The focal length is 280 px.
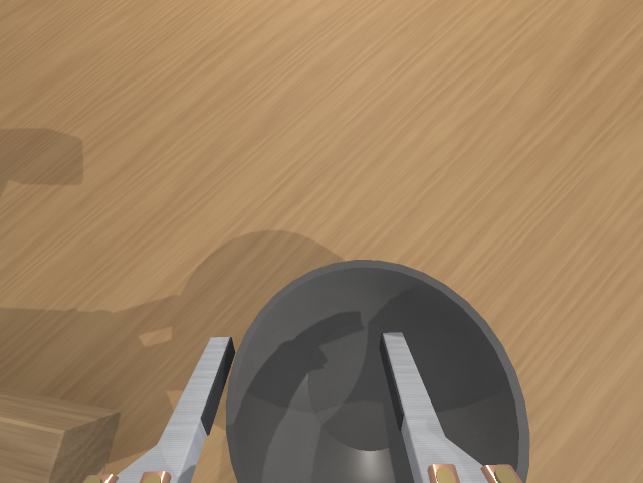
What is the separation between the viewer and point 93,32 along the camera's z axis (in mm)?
235

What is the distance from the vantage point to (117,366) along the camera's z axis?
14.9 centimetres

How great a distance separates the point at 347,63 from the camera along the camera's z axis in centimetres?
19.0

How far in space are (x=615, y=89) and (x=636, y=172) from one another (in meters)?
0.05

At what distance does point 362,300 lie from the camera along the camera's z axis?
129 millimetres

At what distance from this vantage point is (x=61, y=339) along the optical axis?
0.16 m

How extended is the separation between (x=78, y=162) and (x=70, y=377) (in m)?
0.14

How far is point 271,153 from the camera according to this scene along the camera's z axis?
0.18m

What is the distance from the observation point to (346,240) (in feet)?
0.50

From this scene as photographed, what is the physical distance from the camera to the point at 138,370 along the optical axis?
147mm

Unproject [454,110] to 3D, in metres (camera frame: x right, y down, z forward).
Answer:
(0.081, -0.080, 0.168)

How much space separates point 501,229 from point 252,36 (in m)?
0.22

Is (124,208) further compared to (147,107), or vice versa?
(147,107)

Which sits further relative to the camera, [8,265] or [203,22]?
[203,22]

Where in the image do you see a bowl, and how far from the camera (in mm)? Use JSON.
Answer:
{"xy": [338, 385], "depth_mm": 129}

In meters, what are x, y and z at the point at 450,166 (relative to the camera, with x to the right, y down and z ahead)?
(0.074, -0.043, 0.158)

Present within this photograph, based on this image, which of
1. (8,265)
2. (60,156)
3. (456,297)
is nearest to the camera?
(456,297)

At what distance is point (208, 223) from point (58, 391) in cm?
11.9
